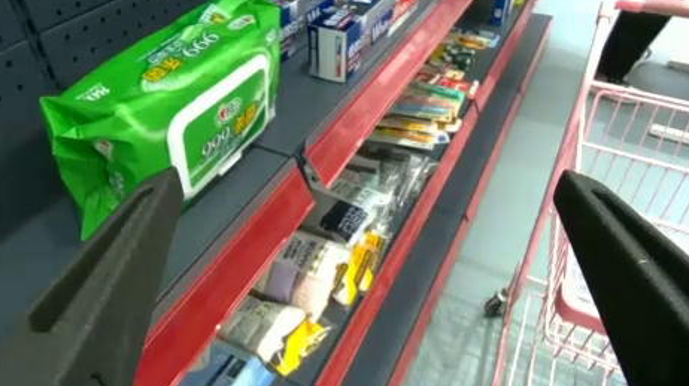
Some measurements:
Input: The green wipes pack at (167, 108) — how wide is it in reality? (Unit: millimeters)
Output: Best guess: 110 millimeters.
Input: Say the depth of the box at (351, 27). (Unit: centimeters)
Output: That's 48.7 centimeters.
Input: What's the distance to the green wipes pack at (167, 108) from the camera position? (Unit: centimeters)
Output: Roughly 31.4 centimeters from the viewpoint.
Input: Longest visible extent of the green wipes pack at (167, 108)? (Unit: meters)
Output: I'd say 0.186 meters.
